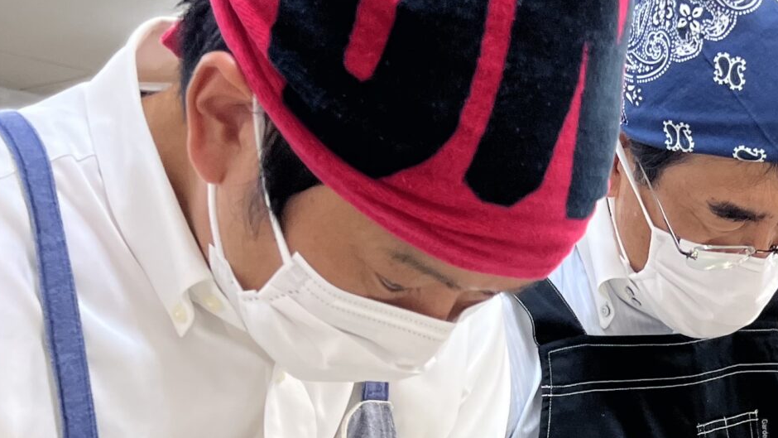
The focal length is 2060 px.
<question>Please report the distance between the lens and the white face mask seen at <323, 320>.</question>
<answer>Close to 123.6 centimetres.</answer>
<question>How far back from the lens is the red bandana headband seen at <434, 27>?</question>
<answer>About 110.4 centimetres.</answer>
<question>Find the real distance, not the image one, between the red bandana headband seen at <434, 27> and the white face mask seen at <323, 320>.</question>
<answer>About 21.2 centimetres.</answer>
